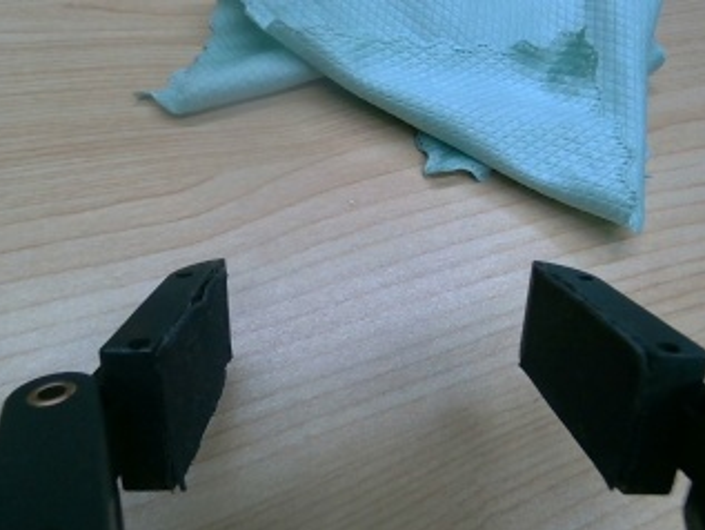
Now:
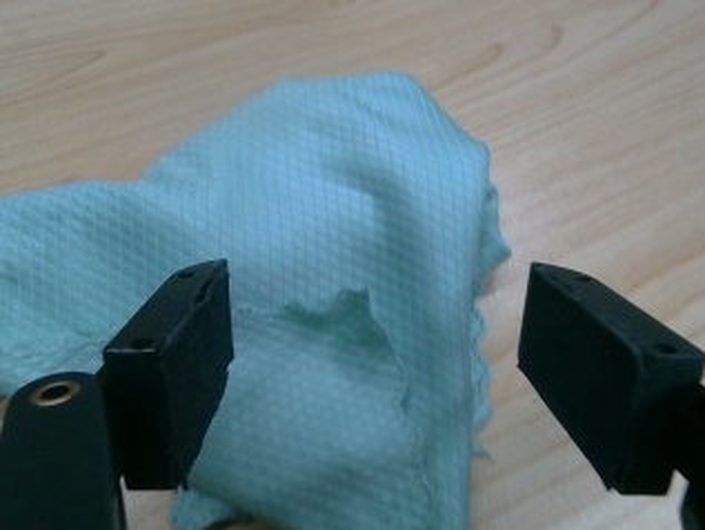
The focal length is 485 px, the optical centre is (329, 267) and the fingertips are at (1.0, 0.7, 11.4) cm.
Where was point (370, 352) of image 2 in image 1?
[579, 74]
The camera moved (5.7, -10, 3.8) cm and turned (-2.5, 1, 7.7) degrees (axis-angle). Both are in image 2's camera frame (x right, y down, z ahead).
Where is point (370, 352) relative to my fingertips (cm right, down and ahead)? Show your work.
Same point in image 1: (579, 74)
Lens distortion: small
Without the rotation = (579, 74) rotated by (2.5, -1, -7.7) degrees = (544, 19)
Shift in y = 19 − 352 = -333 px
Pixels from centre = 19 − 267 = -248 px
Depth = (focal length × move down − pixels from centre × move ahead) / shift = (485 × (-10) − (-248) × 3.8) / (-333) = (-4850 − (-942.4)) / (-333) = -3907.6 / (-333) = 11.7 cm
Right of the camera = (x − centre x) × depth / focal length = (370 − 329) × 11.7 / 485 = 1.0 cm
Down from the camera = (y − centre y) × depth / focal length = (352 − 267) × 11.7 / 485 = 2.1 cm
Offset = (right, down, depth) − fingertips = (1.0, 2.1, 11.7) − (1.0, 0.7, 11.4) = (0.0, 1.4, 0.3) cm
Between the fingers? maybe
